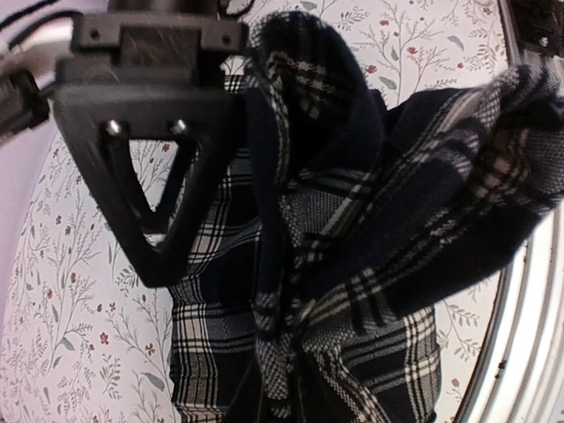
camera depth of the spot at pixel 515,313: 18.9 cm
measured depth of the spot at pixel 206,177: 9.9 cm
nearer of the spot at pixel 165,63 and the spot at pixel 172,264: the spot at pixel 165,63
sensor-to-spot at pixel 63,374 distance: 31.4 cm
